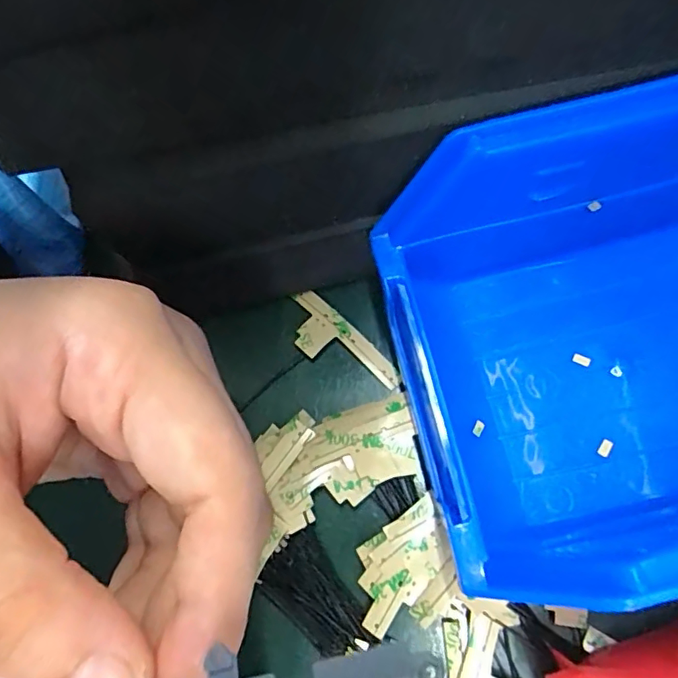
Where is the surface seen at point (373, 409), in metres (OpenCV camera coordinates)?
(0.012, 0.024, 0.178)

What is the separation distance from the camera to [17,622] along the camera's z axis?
86 mm

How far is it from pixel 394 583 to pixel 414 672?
0.089 ft

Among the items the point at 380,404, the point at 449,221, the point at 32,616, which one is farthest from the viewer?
the point at 380,404

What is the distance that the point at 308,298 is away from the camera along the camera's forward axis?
0.197 m

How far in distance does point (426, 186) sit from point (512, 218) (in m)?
0.030

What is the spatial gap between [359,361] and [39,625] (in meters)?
0.122

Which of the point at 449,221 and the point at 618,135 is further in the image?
the point at 449,221

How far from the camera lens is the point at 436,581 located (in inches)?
6.05

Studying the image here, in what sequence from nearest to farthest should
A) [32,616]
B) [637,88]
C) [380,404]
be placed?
[32,616]
[637,88]
[380,404]

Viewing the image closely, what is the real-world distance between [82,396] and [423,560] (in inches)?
4.24

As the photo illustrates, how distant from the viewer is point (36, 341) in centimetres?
10.4

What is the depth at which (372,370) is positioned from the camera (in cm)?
18.7

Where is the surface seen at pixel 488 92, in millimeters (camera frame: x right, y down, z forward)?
(37, -62, 132)

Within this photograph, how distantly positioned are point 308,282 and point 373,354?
36mm

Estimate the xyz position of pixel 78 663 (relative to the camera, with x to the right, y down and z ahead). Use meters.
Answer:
(-0.044, 0.055, 0.090)

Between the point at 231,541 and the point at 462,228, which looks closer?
the point at 231,541

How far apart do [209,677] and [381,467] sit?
0.287 ft

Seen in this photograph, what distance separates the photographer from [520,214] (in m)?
0.155

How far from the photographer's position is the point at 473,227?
0.157 metres

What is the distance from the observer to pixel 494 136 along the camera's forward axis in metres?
0.130

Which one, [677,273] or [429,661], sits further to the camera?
[677,273]

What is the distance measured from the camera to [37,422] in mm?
105
